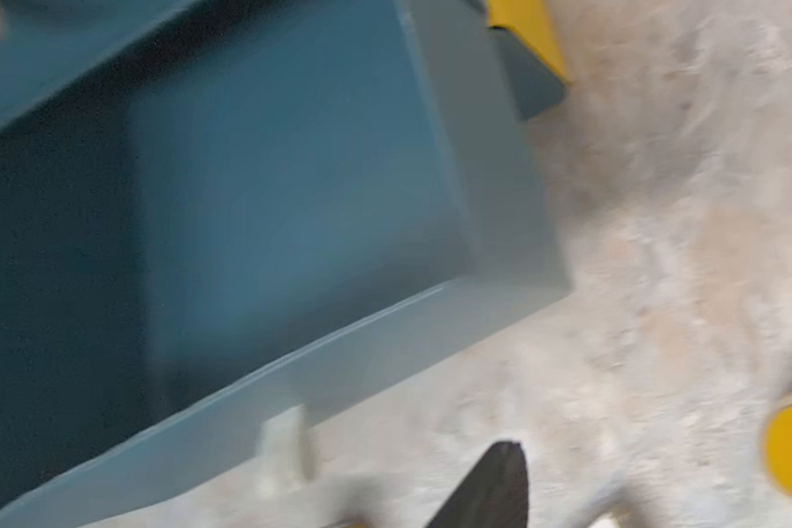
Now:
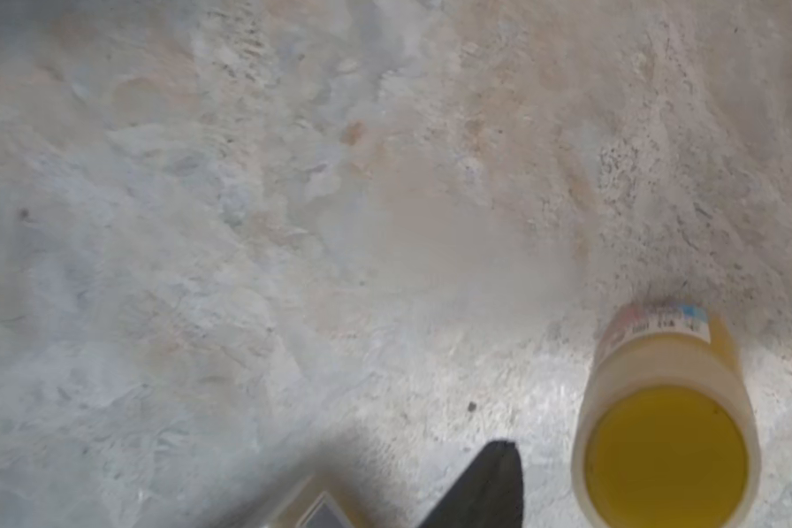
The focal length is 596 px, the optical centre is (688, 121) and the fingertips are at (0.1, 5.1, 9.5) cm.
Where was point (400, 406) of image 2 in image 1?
[665, 463]
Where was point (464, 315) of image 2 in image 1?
[698, 406]
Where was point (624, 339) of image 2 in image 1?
[778, 407]
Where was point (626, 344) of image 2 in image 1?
[779, 399]
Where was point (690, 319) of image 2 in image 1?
out of view
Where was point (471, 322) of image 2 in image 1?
[702, 410]
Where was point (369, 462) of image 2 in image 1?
[648, 499]
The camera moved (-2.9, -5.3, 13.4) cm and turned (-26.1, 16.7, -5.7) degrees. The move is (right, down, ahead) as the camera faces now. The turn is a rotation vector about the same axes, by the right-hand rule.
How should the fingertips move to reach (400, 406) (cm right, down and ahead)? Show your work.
In image 1: (665, 463)
Lens distortion: small
Without the rotation = (665, 463) rotated by (26.1, -16.7, 5.7) degrees = (478, 157)
Disparity in y = 157 - 406 = -249 px
Pixels from centre = 157 - 121 = 36 px
Depth = (focal length · move down - pixels from centre · move ahead) / disparity = (596 · (-5.3) - 36 · 13.4) / (-249) = (-3158.8 - 482.4) / (-249) = -3641.2 / (-249) = 14.6 cm
Right of the camera ≈ -7.0 cm
Down from the camera ≈ 6.5 cm
From the fingertips = (right, down, depth) - fingertips = (-7.0, 6.5, 14.6) - (0.1, 5.1, 9.5) = (-7.1, 1.4, 5.1) cm
Would the fingertips close on that exact spot? no
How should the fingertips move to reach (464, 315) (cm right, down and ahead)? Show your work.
In image 1: (698, 406)
Lens distortion: small, but non-square pixels can throw off triangulation
Estimated depth ≈ 13.6 cm
Right of the camera ≈ -5.1 cm
Down from the camera ≈ 4.1 cm
From the fingertips = (right, down, depth) - fingertips = (-5.1, 4.1, 13.6) - (0.1, 5.1, 9.5) = (-5.2, -1.0, 4.1) cm
Would the fingertips close on that exact spot? no
